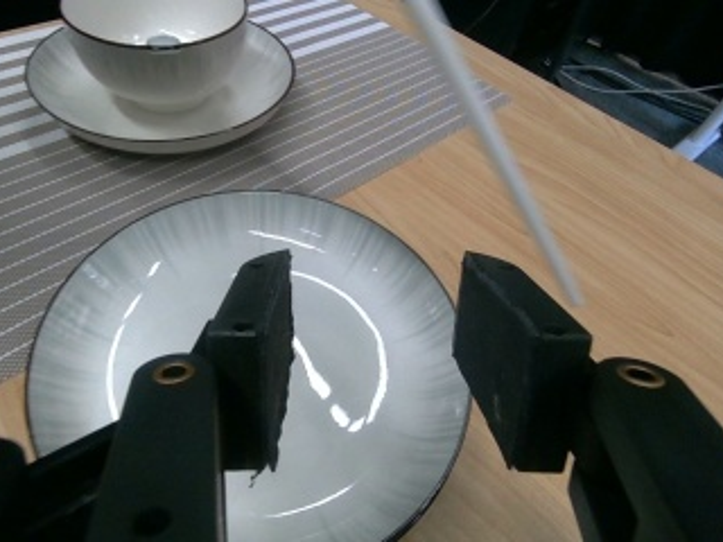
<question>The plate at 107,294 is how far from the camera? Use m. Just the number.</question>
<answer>0.216</answer>
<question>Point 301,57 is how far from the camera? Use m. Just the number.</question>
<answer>0.424</answer>
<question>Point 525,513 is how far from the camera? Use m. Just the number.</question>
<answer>0.215</answer>
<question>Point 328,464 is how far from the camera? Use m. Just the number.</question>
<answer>0.204</answer>
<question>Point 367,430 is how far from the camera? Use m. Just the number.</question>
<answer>0.213</answer>
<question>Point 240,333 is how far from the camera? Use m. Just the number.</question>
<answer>0.071</answer>
